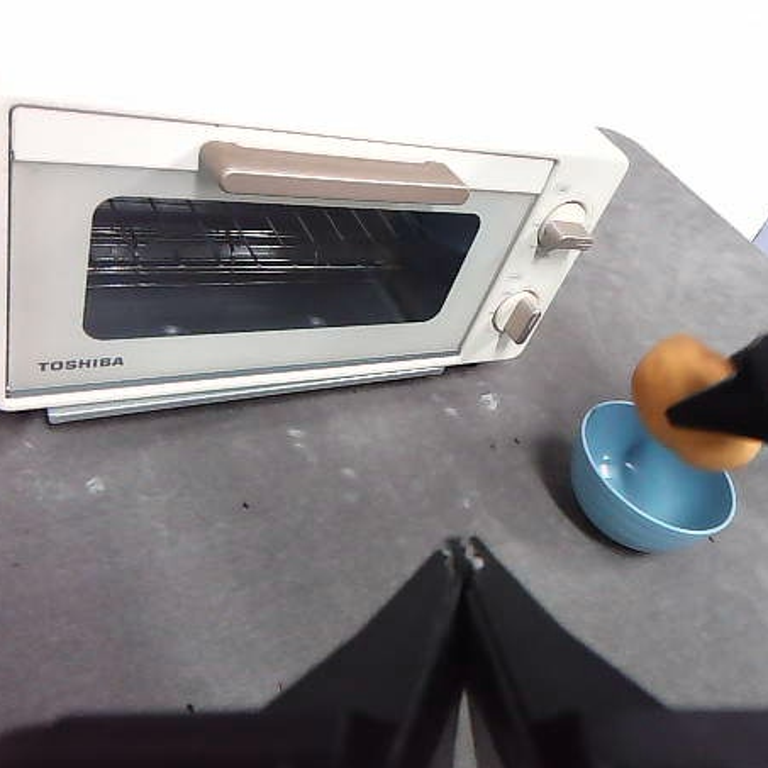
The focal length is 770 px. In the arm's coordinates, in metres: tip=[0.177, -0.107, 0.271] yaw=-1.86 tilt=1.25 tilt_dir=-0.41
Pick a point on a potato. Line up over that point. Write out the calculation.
Potato: pixel (667, 373)
Spot straight below the gripper: below the image
Gap right in the image ≈ 0.188 m
Gap up in the image ≈ 0.309 m
Image right, in the arm's axes = (cos(yaw), sin(yaw)) = (cos(-1.86), sin(-1.86)) = (-0.285, -0.958)
Image up, in the arm's axes = (-sin(yaw), cos(yaw)) = (0.958, -0.285)
Move = gap right × image right + gap up × image up = 0.188 × (-0.285, -0.958) + 0.309 × (0.958, -0.285) = (0.242, -0.268) m
New position = tip + move = (0.177, -0.107) + (0.242, -0.268) = (0.419, -0.375) m
Distance to move = √(0.242² + (-0.268)²) = 0.361 m
Lined up before moving (within 0.02 m)? 0.361 ≥ 0.02, so no
